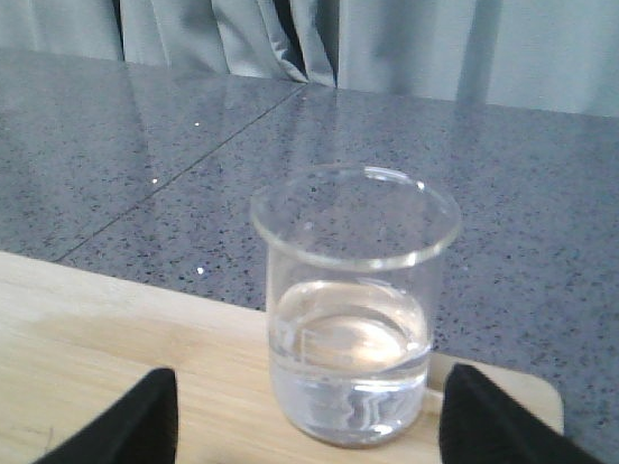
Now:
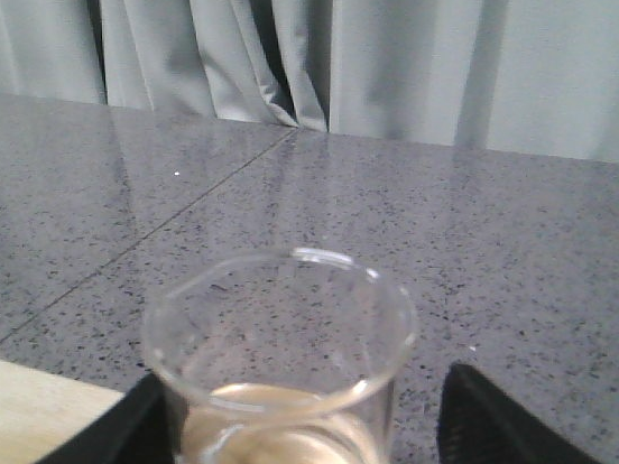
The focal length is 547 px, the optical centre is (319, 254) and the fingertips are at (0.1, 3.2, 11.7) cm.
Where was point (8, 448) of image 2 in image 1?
[89, 328]
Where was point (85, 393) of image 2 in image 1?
[144, 291]
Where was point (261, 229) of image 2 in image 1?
[278, 172]
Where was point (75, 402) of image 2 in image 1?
[137, 297]
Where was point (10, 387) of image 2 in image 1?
[80, 286]
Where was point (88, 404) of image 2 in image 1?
[147, 298]
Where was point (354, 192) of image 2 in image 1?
[362, 141]
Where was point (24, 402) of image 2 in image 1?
[95, 296]
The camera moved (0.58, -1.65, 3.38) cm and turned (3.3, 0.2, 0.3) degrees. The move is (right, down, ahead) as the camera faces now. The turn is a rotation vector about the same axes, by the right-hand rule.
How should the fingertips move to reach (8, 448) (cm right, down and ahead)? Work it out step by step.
Match in image 1: (89, 328)
Lens distortion: small
Corrected for the turn = (89, 328) rotated by (-3.3, -0.2, -0.3) degrees = (85, 362)
Parallax in y = 362 - 448 = -86 px
Pixels from centre = 362 - 254 = 108 px
Depth = (focal length * move down - pixels from centre * move ahead) / parallax = (547 * (-1.65) - 108 * 3.38) / (-86) = (-902.55 - 365.04) / (-86) = -1267.59 / (-86) = 14.7 cm
Right of the camera = (x - centre x) * depth / focal length = (8 - 319) * 14.7 / 547 = -8.4 cm
Down from the camera = (y - centre y) * depth / focal length = (448 - 254) * 14.7 / 547 = 5.2 cm
From the fingertips = (right, down, depth) - fingertips = (-8.4, 5.2, 14.7) - (0.1, 3.2, 11.7) = (-8.5, 2.0, 3.0) cm
Would closing now pinch that exact spot? no
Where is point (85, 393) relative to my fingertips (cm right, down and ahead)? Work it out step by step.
Match in image 1: (144, 291)
Lens distortion: small
Corrected for the turn = (144, 291) rotated by (-3.3, -0.2, -0.3) degrees = (141, 324)
Parallax in y = 324 - 393 = -69 px
Pixels from centre = 324 - 254 = 70 px
Depth = (focal length * move down - pixels from centre * move ahead) / parallax = (547 * (-1.65) - 70 * 3.38) / (-69) = (-902.55 - 236.6) / (-69) = -1139.15 / (-69) = 16.5 cm
Right of the camera = (x - centre x) * depth / focal length = (85 - 319) * 16.5 / 547 = -7.1 cm
Down from the camera = (y - centre y) * depth / focal length = (393 - 254) * 16.5 / 547 = 4.2 cm
From the fingertips = (right, down, depth) - fingertips = (-7.1, 4.2, 16.5) - (0.1, 3.2, 11.7) = (-7.2, 1.0, 4.8) cm
Would closing now pinch that exact spot? no
